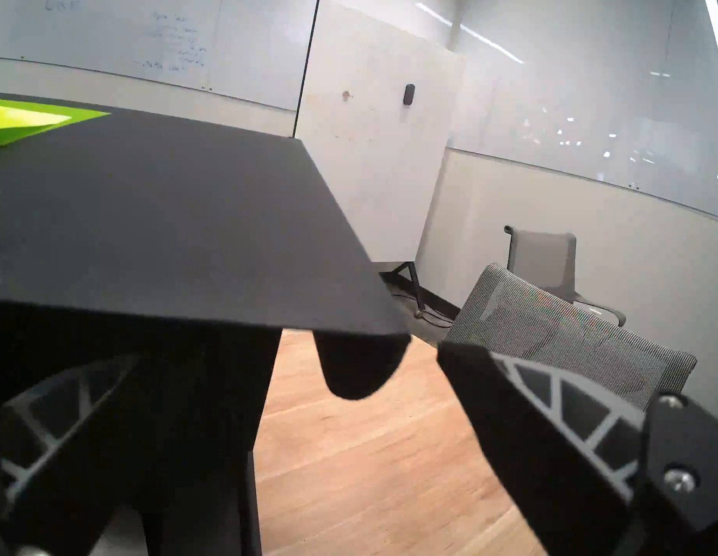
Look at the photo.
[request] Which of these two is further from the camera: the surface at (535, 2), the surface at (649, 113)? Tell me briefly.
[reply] The surface at (535, 2) is farther.
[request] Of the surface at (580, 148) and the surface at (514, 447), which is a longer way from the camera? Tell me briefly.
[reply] My answer is the surface at (580, 148).
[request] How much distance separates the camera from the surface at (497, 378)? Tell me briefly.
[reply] I'd estimate 9 centimetres.
